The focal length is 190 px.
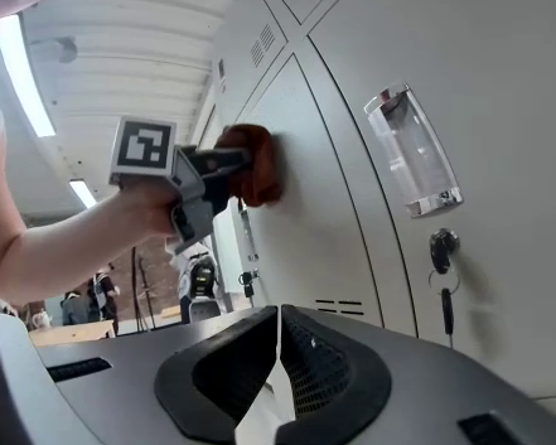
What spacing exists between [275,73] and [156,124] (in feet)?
0.62

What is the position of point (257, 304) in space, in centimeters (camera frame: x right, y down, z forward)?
(-3.9, 16.1, 35.6)

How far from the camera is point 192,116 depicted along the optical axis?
192.0 centimetres

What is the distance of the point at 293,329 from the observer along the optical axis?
0.09 metres

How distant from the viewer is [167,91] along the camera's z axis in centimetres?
151.4

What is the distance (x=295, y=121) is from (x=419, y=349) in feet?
0.81

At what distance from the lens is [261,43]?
26.3 cm

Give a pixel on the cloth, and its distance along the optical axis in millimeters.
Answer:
[262, 172], 258 millimeters

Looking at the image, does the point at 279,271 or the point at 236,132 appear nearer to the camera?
the point at 236,132

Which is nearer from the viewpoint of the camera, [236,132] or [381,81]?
[381,81]

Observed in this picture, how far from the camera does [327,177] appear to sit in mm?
196

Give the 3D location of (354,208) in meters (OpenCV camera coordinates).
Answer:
(0.073, -0.013, 0.175)

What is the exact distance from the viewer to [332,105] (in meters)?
0.18

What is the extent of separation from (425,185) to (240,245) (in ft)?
1.11

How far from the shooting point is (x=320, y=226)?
211mm

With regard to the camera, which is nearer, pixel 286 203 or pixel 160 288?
pixel 286 203

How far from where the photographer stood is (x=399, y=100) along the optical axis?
123mm

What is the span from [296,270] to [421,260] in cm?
15.6
